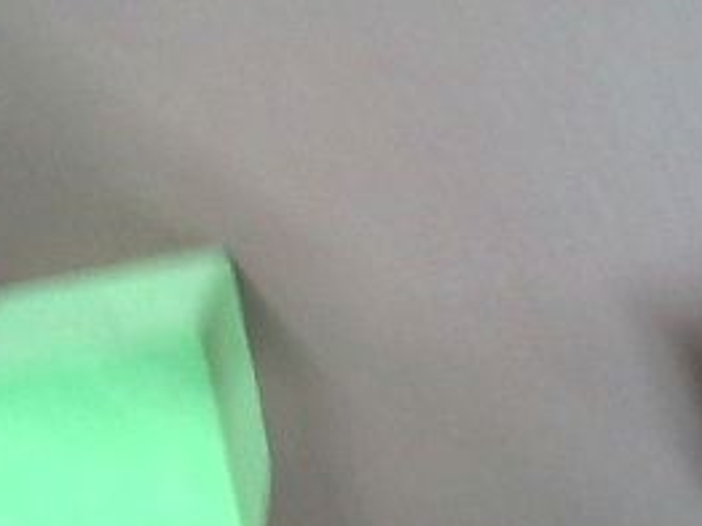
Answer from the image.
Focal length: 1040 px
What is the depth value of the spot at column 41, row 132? around 250 millimeters
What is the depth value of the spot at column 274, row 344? around 264 millimeters
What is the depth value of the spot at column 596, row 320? around 264 millimeters
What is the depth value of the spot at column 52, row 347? around 206 millimeters
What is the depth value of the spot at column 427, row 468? around 273 millimeters
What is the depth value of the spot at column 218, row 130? around 251 millimeters
